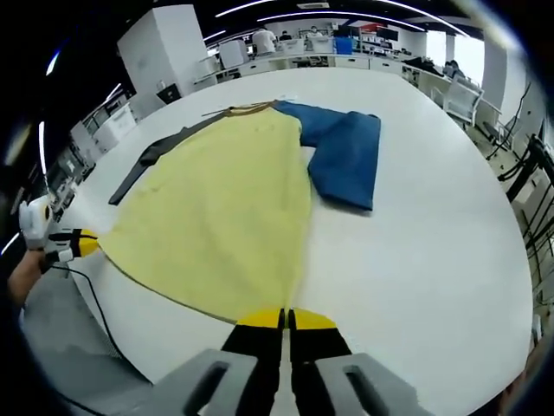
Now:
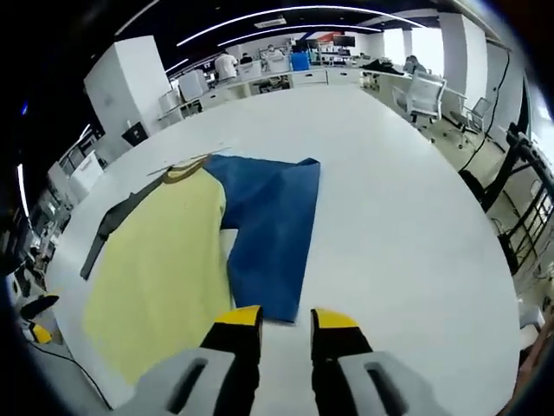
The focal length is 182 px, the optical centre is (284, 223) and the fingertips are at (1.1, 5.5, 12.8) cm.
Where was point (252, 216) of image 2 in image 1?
[328, 140]
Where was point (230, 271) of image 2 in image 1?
[313, 171]
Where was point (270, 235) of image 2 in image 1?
[348, 152]
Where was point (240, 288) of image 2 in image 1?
[323, 182]
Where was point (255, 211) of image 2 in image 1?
[331, 138]
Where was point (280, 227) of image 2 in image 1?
[356, 148]
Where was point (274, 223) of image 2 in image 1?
[352, 143]
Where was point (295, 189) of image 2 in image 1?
[366, 127]
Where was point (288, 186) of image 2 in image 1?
[359, 124]
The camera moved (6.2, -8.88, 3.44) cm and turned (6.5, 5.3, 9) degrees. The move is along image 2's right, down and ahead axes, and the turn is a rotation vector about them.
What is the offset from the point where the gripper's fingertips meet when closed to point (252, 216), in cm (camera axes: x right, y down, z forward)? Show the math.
Same point in image 1: (328, 140)
Lens distortion: too large to triangulate
Estimated depth: about 21.0 cm
Right of the camera = (x - centre x) * depth / focal length = (252 - 284) * 21.0 / 182 = -3.7 cm
Down from the camera = (y - centre y) * depth / focal length = (216 - 223) * 21.0 / 182 = -0.8 cm
Offset = (right, down, depth) - fingertips = (-3.7, -0.8, 21.0) - (1.1, 5.5, 12.8) = (-4.8, -6.3, 8.2) cm
Between the fingers? no
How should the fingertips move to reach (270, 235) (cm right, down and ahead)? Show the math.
Same point in image 1: (348, 152)
Lens distortion: too large to triangulate
Estimated depth: about 18.7 cm
Right of the camera = (x - centre x) * depth / focal length = (270 - 284) * 18.7 / 182 = -1.4 cm
Down from the camera = (y - centre y) * depth / focal length = (235 - 223) * 18.7 / 182 = 1.2 cm
Offset = (right, down, depth) - fingertips = (-1.4, 1.2, 18.7) - (1.1, 5.5, 12.8) = (-2.5, -4.3, 5.9) cm
Between the fingers? no
